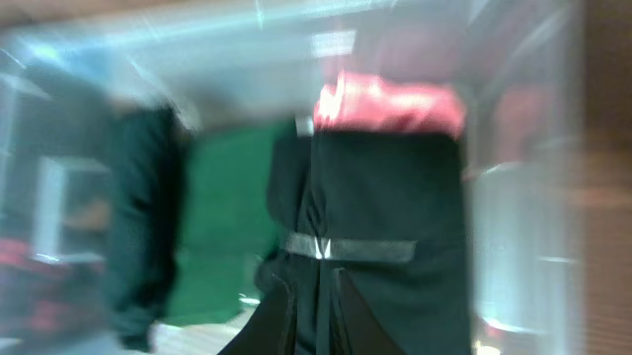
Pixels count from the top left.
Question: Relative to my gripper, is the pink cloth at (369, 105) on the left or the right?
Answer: Relative to my fingers, the pink cloth at (369, 105) is on my right.

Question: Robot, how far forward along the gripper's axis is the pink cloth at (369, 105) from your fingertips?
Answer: Projected onto the approach axis, the distance from the fingertips to the pink cloth at (369, 105) comes to 16 cm.

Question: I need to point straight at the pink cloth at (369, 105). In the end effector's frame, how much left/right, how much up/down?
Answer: Aligning the claw with the pink cloth at (369, 105) in the gripper's own frame takes 4 cm right and 2 cm up.

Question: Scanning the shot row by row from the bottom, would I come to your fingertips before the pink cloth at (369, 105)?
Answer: Yes.

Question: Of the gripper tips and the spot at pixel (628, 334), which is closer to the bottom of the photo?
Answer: The spot at pixel (628, 334) is closer to the bottom edge than the gripper tips.

